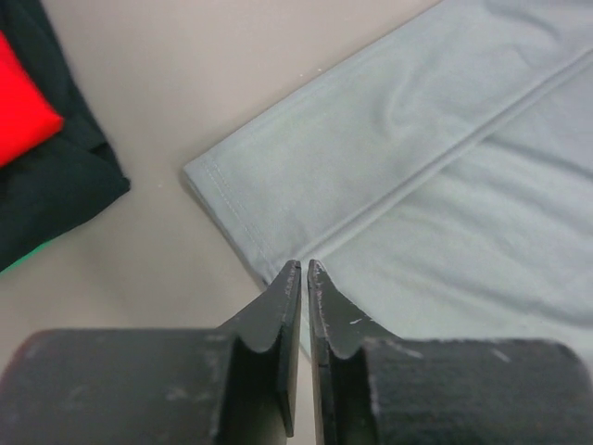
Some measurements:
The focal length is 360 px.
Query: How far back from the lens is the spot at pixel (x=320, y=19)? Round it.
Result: 28 cm
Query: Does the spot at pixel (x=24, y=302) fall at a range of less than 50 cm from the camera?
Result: Yes
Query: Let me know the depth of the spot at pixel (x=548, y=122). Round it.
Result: 28 cm
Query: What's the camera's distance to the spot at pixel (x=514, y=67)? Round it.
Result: 28 cm
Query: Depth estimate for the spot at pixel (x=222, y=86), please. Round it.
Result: 27 cm
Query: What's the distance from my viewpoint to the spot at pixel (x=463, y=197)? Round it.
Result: 28 cm
